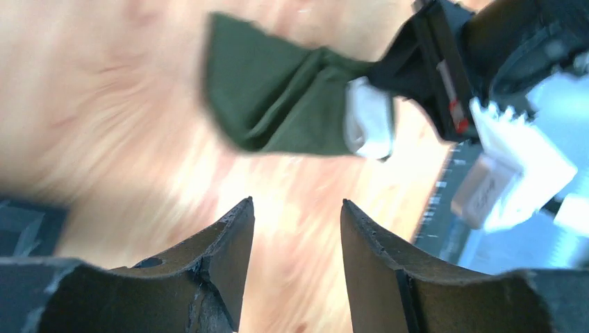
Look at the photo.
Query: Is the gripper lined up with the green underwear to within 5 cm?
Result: Yes.
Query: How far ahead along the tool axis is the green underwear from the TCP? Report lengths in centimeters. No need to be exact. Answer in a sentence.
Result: Moving straight along its axis, the tool tip reaches the level of the green underwear after 13 cm.
